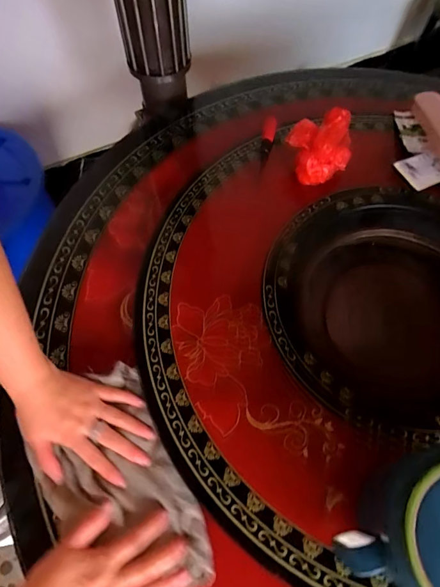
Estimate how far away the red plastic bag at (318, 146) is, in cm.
62.2
